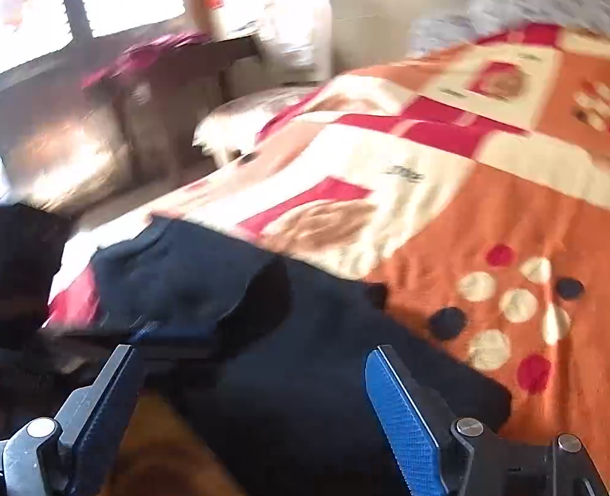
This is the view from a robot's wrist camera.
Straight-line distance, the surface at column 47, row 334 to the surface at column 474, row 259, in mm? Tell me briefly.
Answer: Estimated: 311 mm.
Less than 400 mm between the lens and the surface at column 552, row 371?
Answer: Yes
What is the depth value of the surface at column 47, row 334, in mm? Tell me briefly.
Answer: About 150 mm.
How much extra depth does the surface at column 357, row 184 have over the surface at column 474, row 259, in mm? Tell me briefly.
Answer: 154 mm behind.
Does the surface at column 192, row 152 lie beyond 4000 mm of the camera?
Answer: No
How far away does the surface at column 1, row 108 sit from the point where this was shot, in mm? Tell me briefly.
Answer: Maybe 1622 mm.
